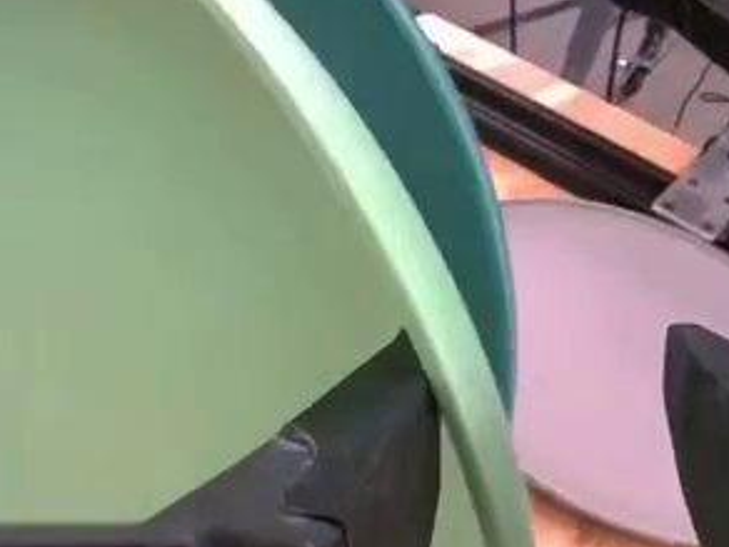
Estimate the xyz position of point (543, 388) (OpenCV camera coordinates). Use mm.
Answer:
(94, 60, 417)

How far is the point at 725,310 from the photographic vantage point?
0.49 meters

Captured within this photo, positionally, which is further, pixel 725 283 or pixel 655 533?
pixel 725 283

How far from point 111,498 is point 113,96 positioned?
0.256ft

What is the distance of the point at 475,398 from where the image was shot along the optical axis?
0.296 feet

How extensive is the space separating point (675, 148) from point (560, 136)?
0.12m

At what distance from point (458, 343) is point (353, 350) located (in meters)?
0.03

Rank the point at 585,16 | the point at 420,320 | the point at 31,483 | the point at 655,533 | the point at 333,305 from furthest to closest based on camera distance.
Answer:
1. the point at 585,16
2. the point at 655,533
3. the point at 31,483
4. the point at 333,305
5. the point at 420,320

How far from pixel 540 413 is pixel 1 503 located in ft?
0.90

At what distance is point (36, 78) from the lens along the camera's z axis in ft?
0.49

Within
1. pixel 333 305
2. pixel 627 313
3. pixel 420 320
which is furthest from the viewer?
pixel 627 313

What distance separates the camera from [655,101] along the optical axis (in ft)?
9.11

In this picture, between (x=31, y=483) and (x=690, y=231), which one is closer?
(x=31, y=483)

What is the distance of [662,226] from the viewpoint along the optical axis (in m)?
0.54

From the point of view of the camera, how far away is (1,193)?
0.17 meters

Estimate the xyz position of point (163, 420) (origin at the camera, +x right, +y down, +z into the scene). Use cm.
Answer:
(-3.6, 2.7, 15.6)

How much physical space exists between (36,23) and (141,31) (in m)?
0.03

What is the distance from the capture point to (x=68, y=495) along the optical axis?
0.571 feet

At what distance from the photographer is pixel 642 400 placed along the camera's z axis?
420 millimetres

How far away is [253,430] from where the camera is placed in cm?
14.2

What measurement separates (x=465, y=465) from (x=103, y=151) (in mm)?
90

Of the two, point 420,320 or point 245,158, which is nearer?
point 420,320

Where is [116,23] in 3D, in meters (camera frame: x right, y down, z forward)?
(-0.038, -0.039, 0.130)
